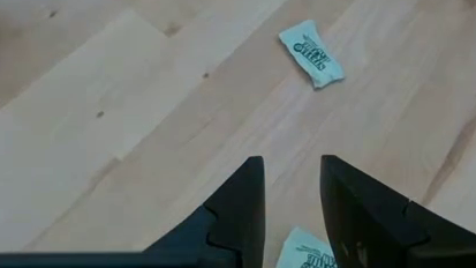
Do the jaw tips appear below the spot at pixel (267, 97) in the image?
yes
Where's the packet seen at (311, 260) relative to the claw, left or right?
right
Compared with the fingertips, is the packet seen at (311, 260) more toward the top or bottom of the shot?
bottom
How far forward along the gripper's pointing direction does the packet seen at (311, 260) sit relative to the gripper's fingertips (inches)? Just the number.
4.1
